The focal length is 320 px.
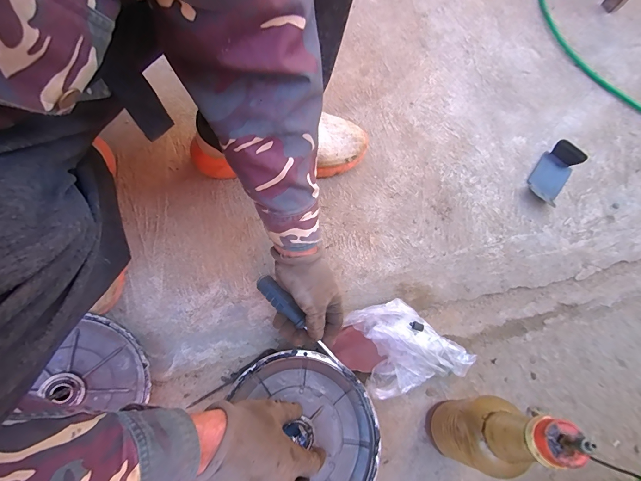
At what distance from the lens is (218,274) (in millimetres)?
513

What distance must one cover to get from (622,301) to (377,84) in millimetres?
578

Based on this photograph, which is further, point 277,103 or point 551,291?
point 551,291

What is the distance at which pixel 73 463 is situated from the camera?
0.789ft

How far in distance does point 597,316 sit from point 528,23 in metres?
0.584

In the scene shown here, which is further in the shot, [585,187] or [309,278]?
[585,187]

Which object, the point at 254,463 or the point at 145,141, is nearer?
the point at 254,463

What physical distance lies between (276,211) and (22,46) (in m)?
0.242

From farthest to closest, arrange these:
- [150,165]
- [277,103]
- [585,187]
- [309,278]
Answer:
1. [585,187]
2. [150,165]
3. [309,278]
4. [277,103]

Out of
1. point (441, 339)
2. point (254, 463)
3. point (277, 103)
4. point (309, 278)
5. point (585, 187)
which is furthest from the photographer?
point (585, 187)

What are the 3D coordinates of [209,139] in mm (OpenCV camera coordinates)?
(-149, -136, 435)

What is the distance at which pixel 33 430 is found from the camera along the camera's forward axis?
0.245 m

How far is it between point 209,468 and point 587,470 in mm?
526

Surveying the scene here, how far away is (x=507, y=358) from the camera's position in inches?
20.74

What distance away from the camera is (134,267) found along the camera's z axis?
50.2cm

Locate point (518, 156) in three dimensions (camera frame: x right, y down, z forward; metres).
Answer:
(0.363, -0.155, 0.591)

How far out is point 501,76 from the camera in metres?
0.633

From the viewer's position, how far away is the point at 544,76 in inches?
24.94

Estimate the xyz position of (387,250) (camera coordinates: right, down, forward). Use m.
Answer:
(0.113, 0.017, 0.543)

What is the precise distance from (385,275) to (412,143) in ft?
0.797

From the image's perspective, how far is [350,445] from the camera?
1.434ft

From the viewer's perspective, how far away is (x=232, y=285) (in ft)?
1.688

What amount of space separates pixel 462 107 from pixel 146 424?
67.9 cm
